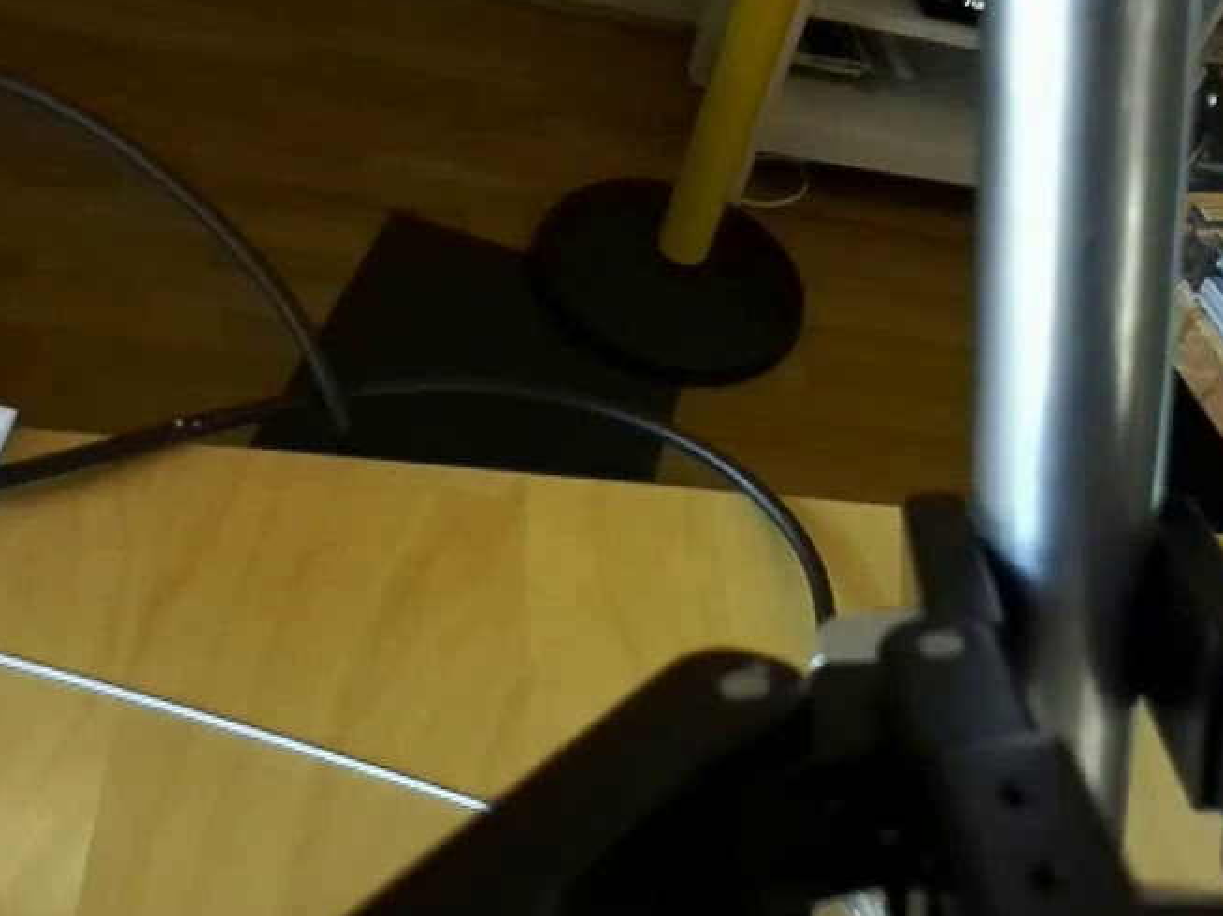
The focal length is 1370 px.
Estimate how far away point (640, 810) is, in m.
0.103
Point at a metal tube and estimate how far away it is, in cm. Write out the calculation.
Position in the image: (1093, 186)
Edge pixels: (977, 331), (1172, 336)
Size in the image = sqrt((1172 - 977)^2 + (336 - 331)^2) = 195 px
Actual size: about 2.0 cm
Depth = focal length * actual size / size in the image = 1370 * 2.0 / 195 = 14.1 cm
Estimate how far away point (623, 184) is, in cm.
173.2
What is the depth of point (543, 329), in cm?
157.4
